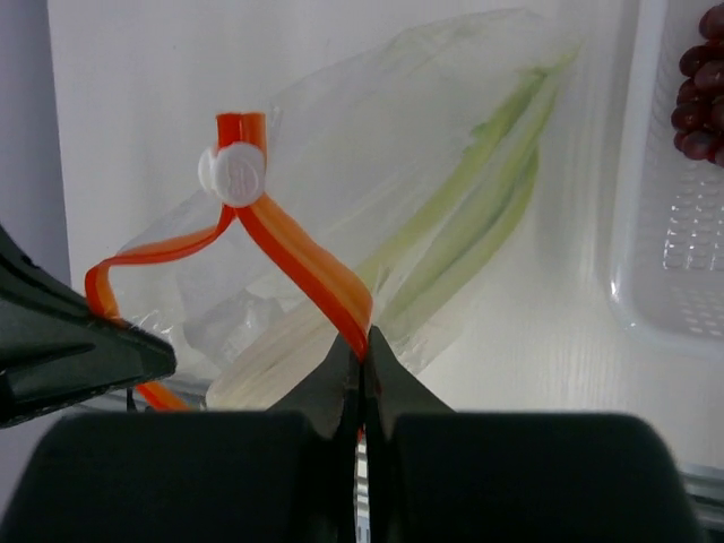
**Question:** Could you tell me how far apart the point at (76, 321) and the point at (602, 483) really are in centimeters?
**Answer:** about 21.5 cm

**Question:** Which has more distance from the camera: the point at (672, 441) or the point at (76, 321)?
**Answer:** the point at (672, 441)

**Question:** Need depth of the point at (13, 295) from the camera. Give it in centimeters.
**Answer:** about 17.9 cm

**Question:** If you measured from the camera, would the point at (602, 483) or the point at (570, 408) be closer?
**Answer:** the point at (602, 483)

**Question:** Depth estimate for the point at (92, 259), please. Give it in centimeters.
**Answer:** about 65.9 cm

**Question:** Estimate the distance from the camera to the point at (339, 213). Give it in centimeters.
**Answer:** about 45.9 cm

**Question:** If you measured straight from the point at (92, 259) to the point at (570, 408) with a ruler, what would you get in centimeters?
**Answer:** about 66.7 cm

